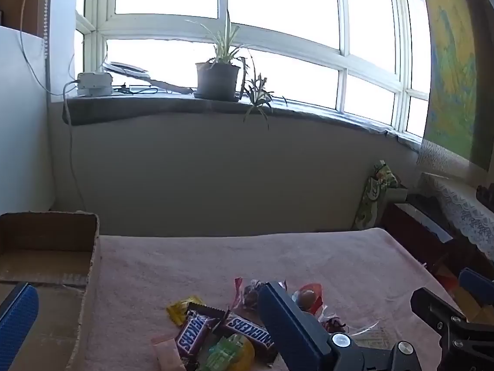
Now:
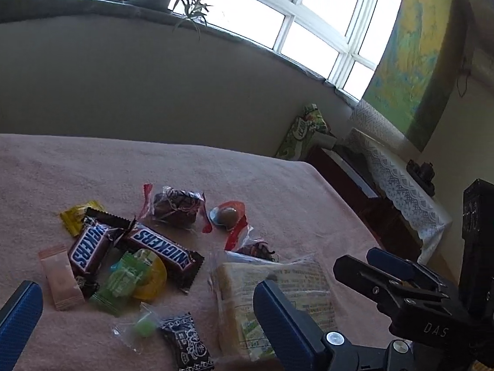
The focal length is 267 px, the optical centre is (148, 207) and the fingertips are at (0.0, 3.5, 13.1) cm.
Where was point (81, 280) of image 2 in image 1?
[186, 360]
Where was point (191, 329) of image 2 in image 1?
out of view
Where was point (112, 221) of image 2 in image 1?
[210, 312]
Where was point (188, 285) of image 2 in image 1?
[272, 360]
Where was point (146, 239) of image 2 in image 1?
[238, 326]
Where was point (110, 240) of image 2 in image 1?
[209, 328]
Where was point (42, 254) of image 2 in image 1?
[154, 340]
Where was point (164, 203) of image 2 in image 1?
[253, 294]
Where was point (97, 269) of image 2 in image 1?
[199, 351]
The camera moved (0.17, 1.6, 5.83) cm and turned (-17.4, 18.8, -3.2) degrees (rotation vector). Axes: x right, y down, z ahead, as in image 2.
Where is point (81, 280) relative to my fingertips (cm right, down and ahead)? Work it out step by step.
In image 1: (186, 360)
Lens distortion: too large to triangulate
Depth by eye: about 19.2 cm
Right of the camera: about -5.0 cm
Down from the camera: about 5.6 cm
From the fingertips = (right, down, depth) - fingertips = (-5.0, 5.6, 19.2) - (0.0, 3.5, 13.1) = (-5.0, 2.1, 6.1) cm
Between the fingers? no
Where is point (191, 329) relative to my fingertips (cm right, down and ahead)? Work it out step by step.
In image 1: out of view, so can't triangulate
Depth by eye: about 18.1 cm
Right of the camera: about 3.2 cm
Down from the camera: about 9.0 cm
From the fingertips = (right, down, depth) - fingertips = (3.2, 9.0, 18.1) - (0.0, 3.5, 13.1) = (3.2, 5.5, 5.0) cm
Between the fingers? no
